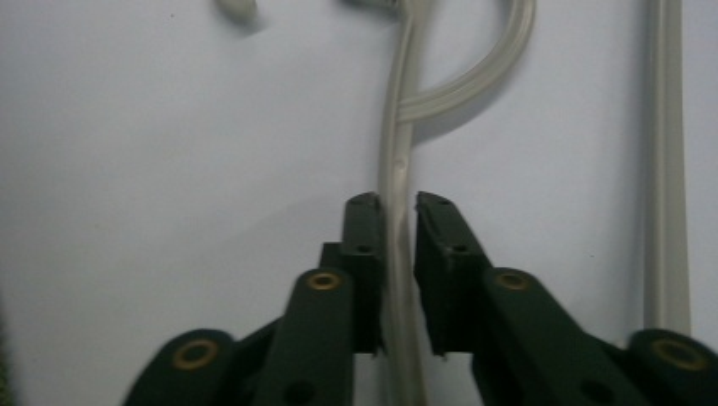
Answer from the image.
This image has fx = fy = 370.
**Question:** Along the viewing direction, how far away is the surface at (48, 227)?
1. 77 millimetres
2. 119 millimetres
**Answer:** 2. 119 millimetres

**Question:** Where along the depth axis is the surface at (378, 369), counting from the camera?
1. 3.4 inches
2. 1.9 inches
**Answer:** 1. 3.4 inches

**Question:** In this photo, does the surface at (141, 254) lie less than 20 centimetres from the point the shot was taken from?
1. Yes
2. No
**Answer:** 1. Yes

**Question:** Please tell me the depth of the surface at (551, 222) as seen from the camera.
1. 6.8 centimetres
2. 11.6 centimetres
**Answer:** 2. 11.6 centimetres

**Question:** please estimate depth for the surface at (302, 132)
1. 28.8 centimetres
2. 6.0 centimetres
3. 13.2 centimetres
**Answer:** 3. 13.2 centimetres

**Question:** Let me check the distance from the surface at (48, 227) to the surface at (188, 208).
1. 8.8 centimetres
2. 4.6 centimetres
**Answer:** 2. 4.6 centimetres

